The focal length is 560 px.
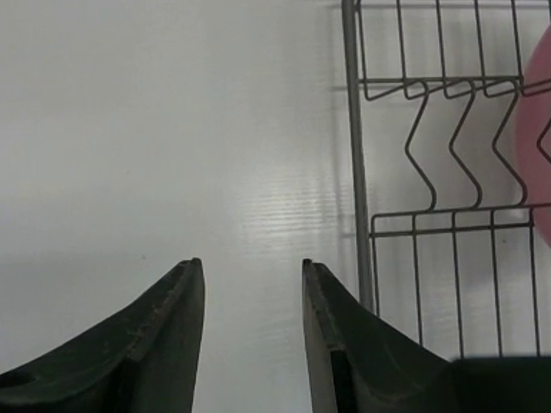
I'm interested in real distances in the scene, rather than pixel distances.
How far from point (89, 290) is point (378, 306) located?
203 millimetres

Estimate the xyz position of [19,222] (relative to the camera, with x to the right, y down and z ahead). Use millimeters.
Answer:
(-174, 11, 380)

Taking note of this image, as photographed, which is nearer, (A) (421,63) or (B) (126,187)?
(B) (126,187)

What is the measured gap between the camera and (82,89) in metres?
0.388

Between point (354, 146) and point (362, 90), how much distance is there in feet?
0.201

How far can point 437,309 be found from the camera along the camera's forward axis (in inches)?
16.40

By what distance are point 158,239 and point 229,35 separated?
6.10 inches

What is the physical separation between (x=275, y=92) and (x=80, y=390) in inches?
14.06

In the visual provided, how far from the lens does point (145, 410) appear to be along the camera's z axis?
0.277ft

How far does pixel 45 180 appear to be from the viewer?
1.255 feet

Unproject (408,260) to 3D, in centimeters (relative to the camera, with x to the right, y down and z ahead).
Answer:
(9.8, 4.0, 41.5)

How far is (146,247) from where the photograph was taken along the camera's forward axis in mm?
390

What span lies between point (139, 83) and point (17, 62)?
0.273 feet

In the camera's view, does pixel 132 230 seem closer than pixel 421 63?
Yes

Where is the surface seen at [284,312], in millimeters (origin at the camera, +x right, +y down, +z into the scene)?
(6, 76, 402)

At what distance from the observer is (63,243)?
0.383 meters

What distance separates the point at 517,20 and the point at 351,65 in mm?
154

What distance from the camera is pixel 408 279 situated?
41.4 cm

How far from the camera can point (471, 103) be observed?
41.4 cm

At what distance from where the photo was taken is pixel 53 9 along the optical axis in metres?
0.387

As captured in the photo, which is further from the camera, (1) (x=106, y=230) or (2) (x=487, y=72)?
(2) (x=487, y=72)
